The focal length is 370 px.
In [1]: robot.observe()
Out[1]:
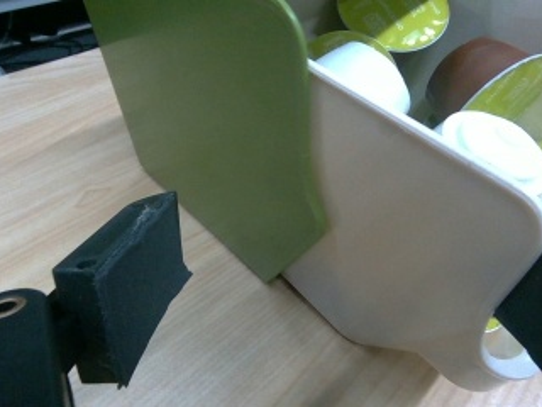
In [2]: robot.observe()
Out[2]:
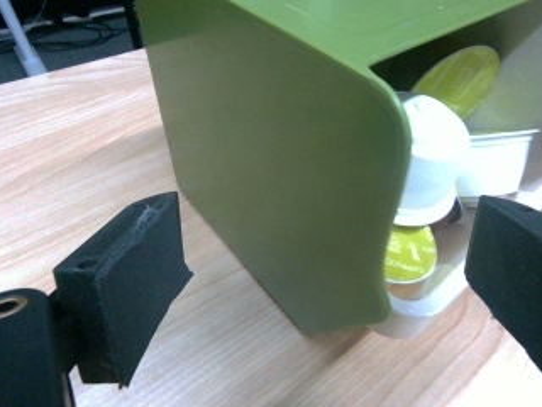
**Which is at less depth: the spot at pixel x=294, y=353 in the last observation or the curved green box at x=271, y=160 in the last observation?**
The curved green box at x=271, y=160 in the last observation.

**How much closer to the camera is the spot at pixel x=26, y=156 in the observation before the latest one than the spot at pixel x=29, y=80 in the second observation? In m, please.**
0.062 m.

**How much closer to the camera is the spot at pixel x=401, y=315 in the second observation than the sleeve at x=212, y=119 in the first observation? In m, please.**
0.023 m.

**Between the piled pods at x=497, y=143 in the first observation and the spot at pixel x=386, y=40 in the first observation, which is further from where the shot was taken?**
The spot at pixel x=386, y=40 in the first observation.

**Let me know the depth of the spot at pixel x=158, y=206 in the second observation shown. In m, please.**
Approx. 0.089 m.

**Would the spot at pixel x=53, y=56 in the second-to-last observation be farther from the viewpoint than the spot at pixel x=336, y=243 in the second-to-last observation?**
Yes.

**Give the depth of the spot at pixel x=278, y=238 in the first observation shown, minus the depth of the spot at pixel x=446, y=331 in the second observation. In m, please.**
-0.029 m.

